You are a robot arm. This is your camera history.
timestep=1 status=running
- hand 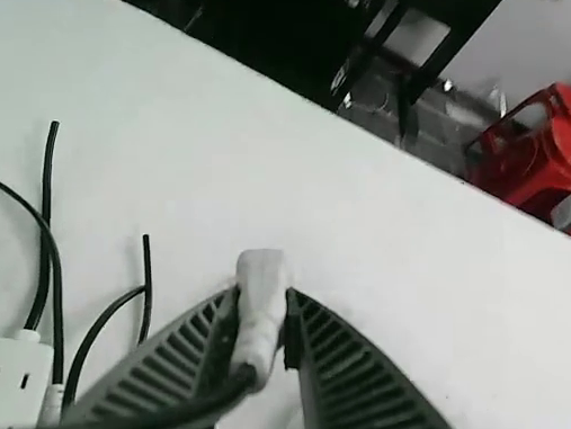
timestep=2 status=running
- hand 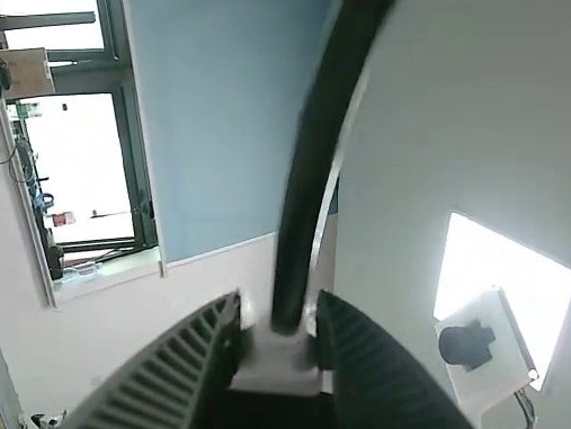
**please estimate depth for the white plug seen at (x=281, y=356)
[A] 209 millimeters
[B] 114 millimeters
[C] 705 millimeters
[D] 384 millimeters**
[B]

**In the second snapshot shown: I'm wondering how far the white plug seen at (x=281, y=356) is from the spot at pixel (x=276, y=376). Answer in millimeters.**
4 millimeters

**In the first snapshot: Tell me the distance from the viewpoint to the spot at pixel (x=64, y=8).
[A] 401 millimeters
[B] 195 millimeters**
[A]

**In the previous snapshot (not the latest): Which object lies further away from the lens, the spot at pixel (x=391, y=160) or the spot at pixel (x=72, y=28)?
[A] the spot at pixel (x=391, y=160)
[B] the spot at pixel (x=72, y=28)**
[A]

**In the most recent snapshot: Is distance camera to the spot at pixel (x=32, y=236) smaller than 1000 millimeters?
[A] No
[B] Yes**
[A]

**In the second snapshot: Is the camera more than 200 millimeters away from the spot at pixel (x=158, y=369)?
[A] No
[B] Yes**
[A]

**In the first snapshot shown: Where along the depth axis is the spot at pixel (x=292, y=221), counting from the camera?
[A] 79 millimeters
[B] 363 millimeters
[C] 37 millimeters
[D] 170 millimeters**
[B]

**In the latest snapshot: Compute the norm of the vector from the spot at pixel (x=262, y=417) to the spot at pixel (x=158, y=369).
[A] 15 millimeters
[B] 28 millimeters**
[B]

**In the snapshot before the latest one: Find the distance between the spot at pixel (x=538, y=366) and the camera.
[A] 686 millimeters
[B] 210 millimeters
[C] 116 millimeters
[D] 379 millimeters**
[D]

